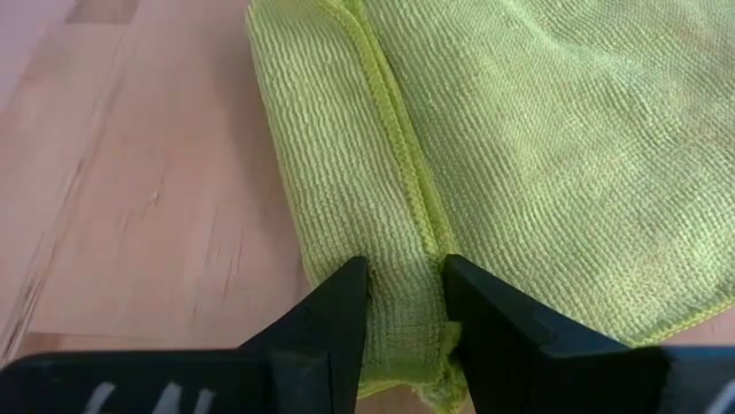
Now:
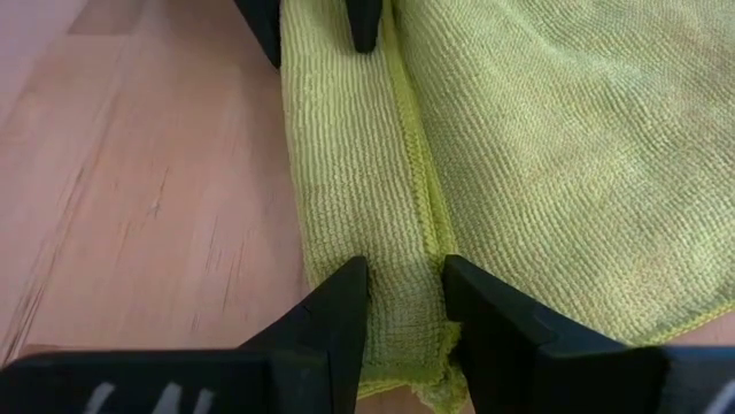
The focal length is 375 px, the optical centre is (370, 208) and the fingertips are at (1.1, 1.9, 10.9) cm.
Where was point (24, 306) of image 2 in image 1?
[24, 297]
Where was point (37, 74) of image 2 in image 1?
[34, 62]
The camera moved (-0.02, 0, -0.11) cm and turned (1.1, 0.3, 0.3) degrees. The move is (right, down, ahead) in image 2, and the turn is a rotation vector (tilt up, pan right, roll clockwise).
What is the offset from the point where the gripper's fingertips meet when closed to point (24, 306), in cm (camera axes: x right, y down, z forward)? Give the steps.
Same point in image 1: (24, 297)
Lens distortion: small
With the camera's turn undone = (24, 297) rotated by (-1.1, -0.3, -0.3) degrees = (19, 307)
Shift in x = 19 - 24 = -5 px, too small to triangulate
Depth by eye ~ 10.8 cm
Right of the camera ~ -10.1 cm
Down from the camera ~ 2.9 cm
Offset = (right, down, depth) - fingertips = (-10.1, 2.9, 10.8) - (1.1, 1.9, 10.9) = (-11.2, 1.0, -0.1) cm
Between the fingers? no
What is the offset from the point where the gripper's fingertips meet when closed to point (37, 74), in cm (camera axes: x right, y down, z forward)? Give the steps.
Same point in image 1: (34, 62)
Lens distortion: small
With the camera's turn undone = (34, 62) rotated by (-1.1, -0.3, -0.3) degrees = (32, 71)
Shift in x = 32 - 37 = -5 px, too small to triangulate
Depth by eye ~ 14.1 cm
Right of the camera ~ -12.7 cm
Down from the camera ~ -5.1 cm
Offset = (right, down, depth) - fingertips = (-12.7, -5.1, 14.1) - (1.1, 1.9, 10.9) = (-13.8, -7.0, 3.2) cm
Between the fingers? no
